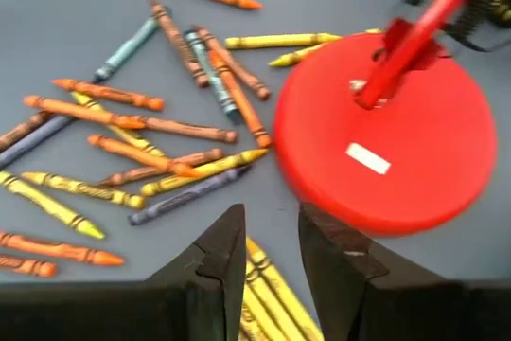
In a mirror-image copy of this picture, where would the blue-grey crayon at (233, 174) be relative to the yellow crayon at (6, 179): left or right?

Left.

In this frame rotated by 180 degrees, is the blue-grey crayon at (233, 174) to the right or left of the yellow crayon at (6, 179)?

Left.

